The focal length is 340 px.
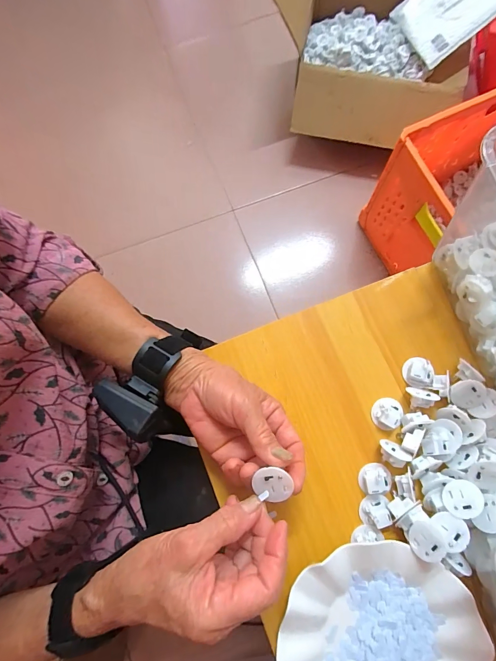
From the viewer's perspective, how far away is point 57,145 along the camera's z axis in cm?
166.4

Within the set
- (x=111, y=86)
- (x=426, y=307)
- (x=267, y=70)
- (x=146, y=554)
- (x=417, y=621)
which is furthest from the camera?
(x=111, y=86)

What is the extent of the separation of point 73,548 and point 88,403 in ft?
0.485

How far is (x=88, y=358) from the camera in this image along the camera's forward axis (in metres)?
0.392

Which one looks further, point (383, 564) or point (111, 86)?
point (111, 86)

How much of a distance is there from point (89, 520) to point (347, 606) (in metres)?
0.271

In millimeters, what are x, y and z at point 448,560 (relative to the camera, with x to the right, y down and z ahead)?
(187, 215, 280)

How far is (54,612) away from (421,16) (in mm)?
1321

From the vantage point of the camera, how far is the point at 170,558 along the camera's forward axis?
0.217 m

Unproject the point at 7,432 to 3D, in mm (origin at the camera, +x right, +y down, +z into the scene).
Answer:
(-184, 83, 273)

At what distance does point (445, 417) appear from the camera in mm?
316

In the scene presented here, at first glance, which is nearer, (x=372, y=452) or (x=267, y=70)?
(x=372, y=452)

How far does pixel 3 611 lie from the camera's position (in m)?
0.266

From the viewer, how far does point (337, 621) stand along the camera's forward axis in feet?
0.944

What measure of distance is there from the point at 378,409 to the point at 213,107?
139.9 centimetres

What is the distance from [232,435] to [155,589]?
0.425 feet

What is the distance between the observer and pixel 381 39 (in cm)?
91.9

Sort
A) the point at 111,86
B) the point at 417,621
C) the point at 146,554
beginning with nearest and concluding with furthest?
the point at 146,554
the point at 417,621
the point at 111,86

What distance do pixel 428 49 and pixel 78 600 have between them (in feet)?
3.977

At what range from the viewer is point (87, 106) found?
5.292 feet

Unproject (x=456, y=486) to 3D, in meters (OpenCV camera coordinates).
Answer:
(0.196, 0.148, 0.287)

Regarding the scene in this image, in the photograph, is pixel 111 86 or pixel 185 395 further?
pixel 111 86

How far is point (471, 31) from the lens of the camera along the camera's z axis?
81.4 cm
